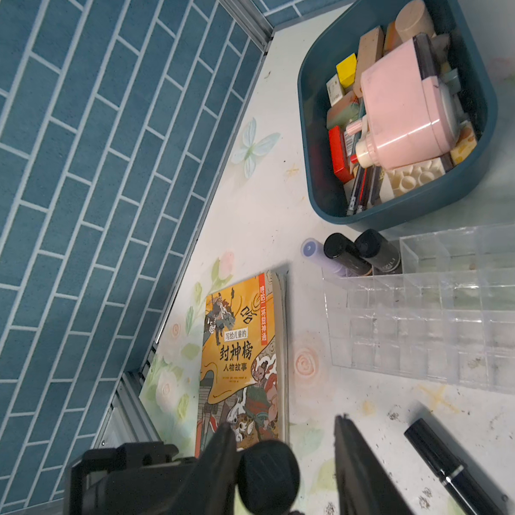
### If the loose lipstick at x=450, y=463 were turned to face the orange book at x=241, y=357, would it be facing to the right or left in the photo?
left

### If this photo were mirrored by mistake, on which side of the loose lipstick at x=450, y=463 would the orange book at x=241, y=357 appear, right or left?
right

### Which wording, farther from or closer to, turns 'the orange book at x=241, y=357 is ___ the lens than the loose lipstick at x=450, y=463' into a correct statement?
farther from

